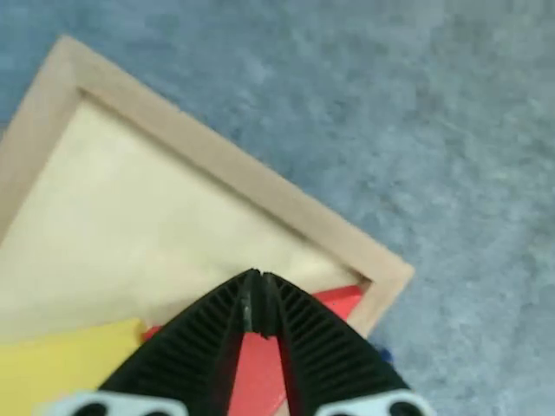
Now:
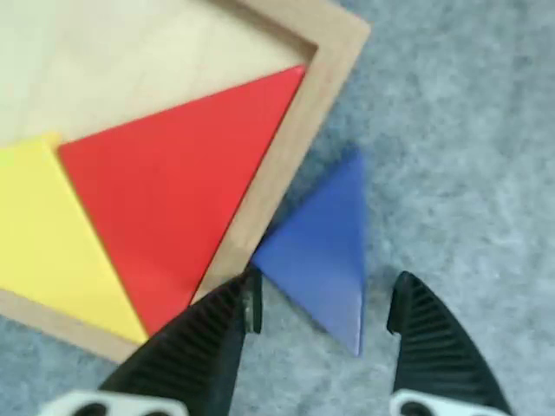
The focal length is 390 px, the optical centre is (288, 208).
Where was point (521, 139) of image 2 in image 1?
[521, 362]
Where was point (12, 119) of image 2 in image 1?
[105, 304]
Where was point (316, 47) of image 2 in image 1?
[372, 281]
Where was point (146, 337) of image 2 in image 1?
out of view
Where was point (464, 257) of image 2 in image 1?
out of view
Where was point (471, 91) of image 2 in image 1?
[487, 323]
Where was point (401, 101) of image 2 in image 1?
[431, 324]
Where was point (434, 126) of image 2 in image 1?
[455, 346]
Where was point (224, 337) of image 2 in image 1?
on the gripper
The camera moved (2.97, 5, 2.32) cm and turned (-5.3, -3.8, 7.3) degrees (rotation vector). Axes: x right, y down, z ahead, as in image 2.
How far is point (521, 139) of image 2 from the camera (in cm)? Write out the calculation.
Match in image 1: (521, 362)
Lens distortion: small
Corrected for the turn = (521, 362) rotated by (5.3, 3.8, -7.3) degrees = (566, 295)
Shift in y = 295 - 139 = 156 px
Pixels from centre = 295 - 208 = 87 px
Depth = (focal length * move down - pixels from centre * move ahead) / shift = (390 * 5 - 87 * 2.32) / 156 = (1950 - 201.84) / 156 = 1748.16 / 156 = 11.2 cm
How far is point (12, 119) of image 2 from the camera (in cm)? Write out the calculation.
Match in image 1: (105, 304)
Lens distortion: small
Corrected for the turn = (105, 304) rotated by (5.3, 3.8, -7.3) degrees = (150, 284)
Shift in y = 284 - 119 = 165 px
Pixels from centre = 284 - 208 = 76 px
Depth = (focal length * move down - pixels from centre * move ahead) / shift = (390 * 5 - 76 * 2.32) / 165 = (1950 - 176.32) / 165 = 1773.68 / 165 = 10.7 cm
